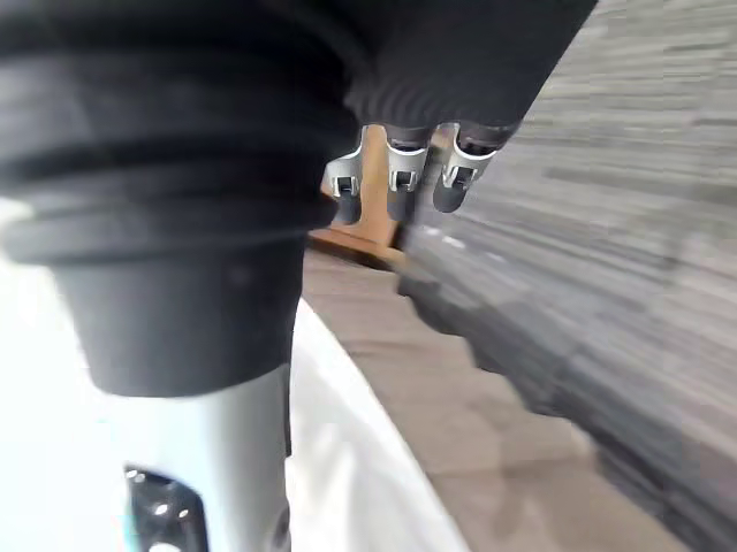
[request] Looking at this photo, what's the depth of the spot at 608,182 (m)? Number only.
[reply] 0.654
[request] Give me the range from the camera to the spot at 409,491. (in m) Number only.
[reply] 0.287
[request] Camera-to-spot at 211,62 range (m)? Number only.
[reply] 0.039
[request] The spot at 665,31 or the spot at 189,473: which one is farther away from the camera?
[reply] spot at 665,31
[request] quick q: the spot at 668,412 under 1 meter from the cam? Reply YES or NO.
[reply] YES
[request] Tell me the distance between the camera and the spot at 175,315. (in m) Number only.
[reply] 0.048
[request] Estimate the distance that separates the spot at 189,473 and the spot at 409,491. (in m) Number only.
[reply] 0.278
